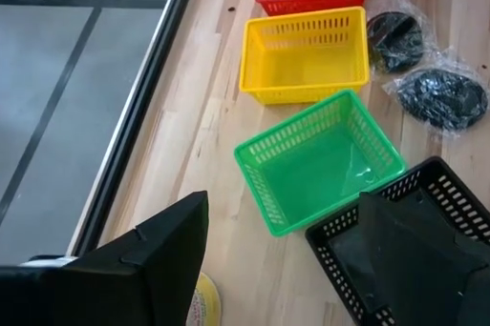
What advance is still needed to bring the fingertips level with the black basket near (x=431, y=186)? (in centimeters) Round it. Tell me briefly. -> Estimated 20 cm.
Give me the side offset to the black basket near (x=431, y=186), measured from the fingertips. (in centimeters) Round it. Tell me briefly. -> Probably 18 cm right.
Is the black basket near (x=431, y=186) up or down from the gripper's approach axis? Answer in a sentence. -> You'd move down.
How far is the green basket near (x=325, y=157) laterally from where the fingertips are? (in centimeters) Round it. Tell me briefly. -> From here, 7 cm right.
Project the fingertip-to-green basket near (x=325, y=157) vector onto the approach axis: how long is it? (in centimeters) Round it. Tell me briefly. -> Estimated 26 cm.
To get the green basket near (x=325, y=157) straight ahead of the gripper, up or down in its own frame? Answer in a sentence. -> Shift down.
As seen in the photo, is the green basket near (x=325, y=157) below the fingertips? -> No.
